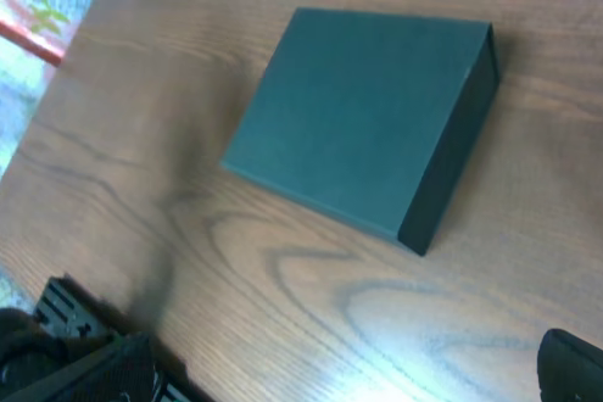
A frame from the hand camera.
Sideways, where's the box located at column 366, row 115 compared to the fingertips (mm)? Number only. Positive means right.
+20
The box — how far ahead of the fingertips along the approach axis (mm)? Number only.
261
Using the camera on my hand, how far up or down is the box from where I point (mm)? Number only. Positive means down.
-13
